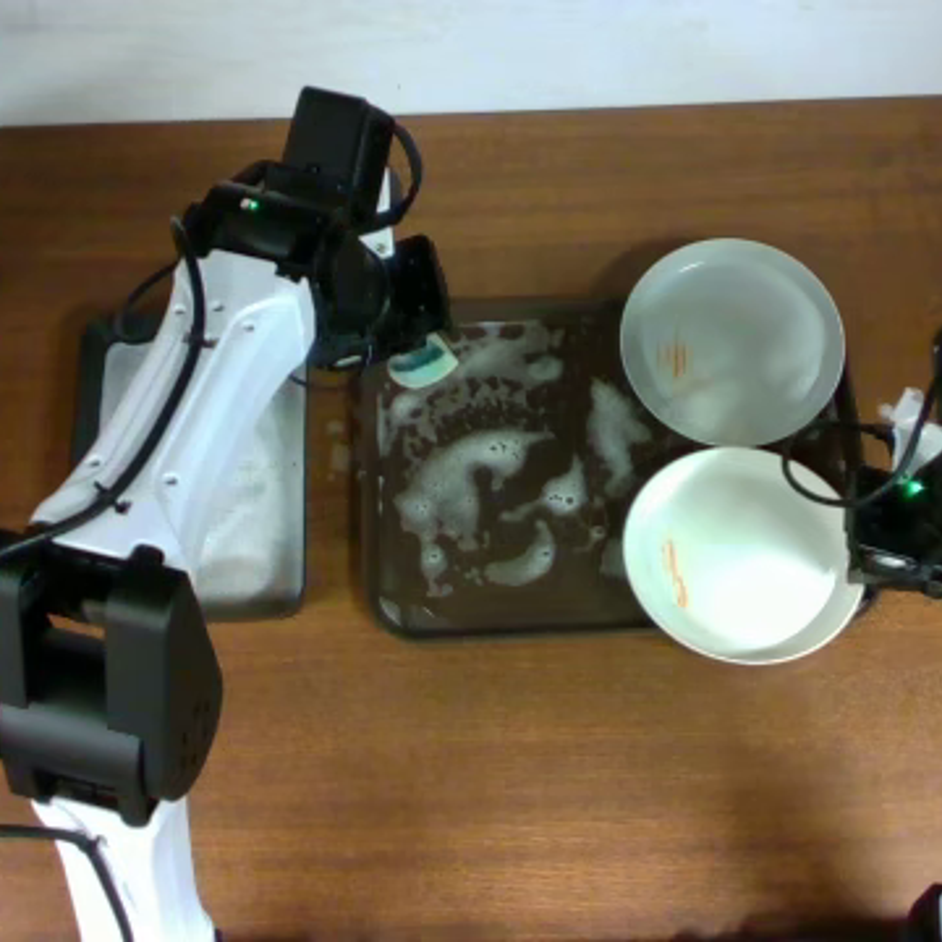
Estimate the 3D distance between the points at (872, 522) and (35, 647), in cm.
53.8
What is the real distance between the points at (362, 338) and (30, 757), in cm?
34.5
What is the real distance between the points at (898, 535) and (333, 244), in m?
0.431
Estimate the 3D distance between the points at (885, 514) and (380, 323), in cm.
36.4
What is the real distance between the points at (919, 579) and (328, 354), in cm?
42.6
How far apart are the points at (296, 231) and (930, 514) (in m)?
0.440
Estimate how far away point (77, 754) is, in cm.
50.9
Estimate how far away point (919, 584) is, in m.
0.817
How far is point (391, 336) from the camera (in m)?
0.776
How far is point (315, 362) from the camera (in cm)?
78.9
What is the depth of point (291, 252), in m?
0.589
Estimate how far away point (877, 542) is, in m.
0.801
